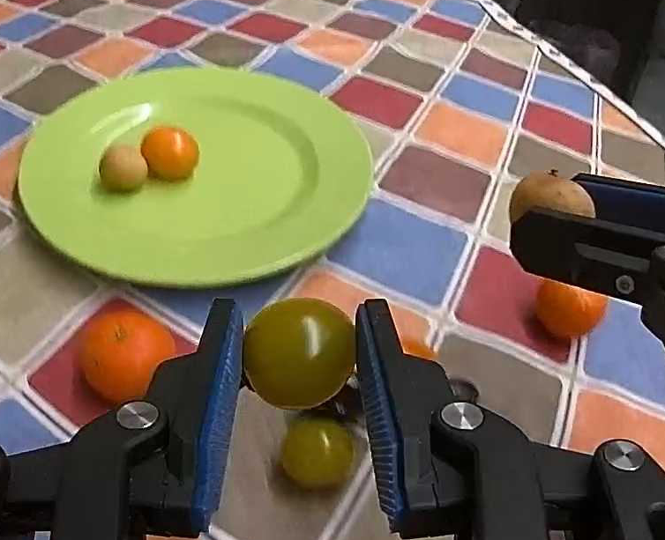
1. How far back from the lens is the spot at (107, 111)?
0.348 m
2. How much more depth does the spot at (258, 241) have than the spot at (304, 446)?
0.082 m
3. I need to know which is nearer the camera, the spot at (64, 388) or the spot at (384, 272).
the spot at (64, 388)
4. Let me know the depth of the spot at (485, 75).
0.500 m
